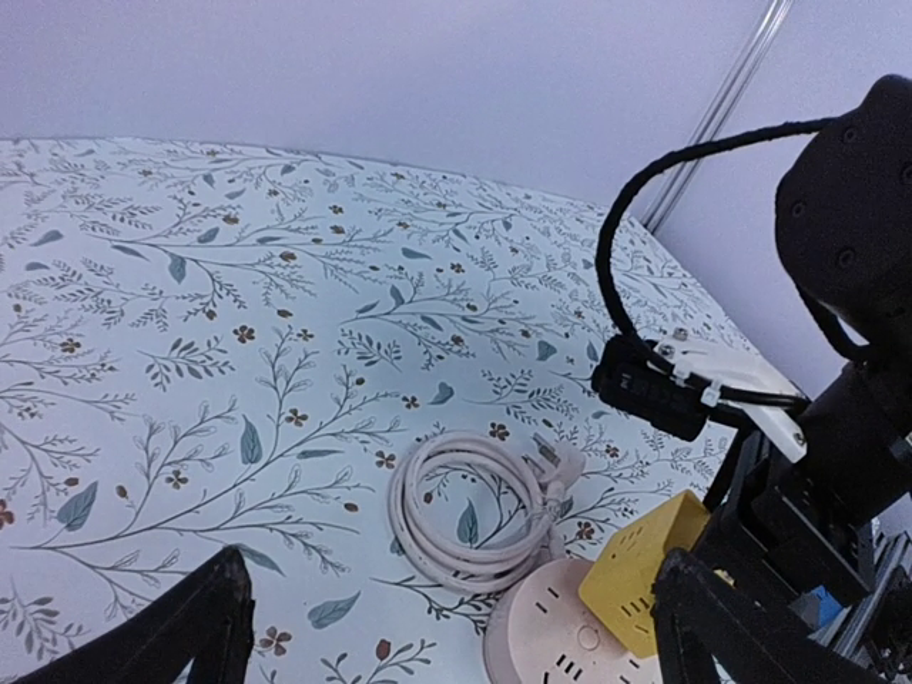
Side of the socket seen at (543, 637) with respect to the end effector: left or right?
Hmm, right.
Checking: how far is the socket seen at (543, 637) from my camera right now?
Roughly 21.4 cm.
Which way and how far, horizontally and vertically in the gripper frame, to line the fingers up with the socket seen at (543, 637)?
The gripper should go 4.7 cm to the right and 14.5 cm down.
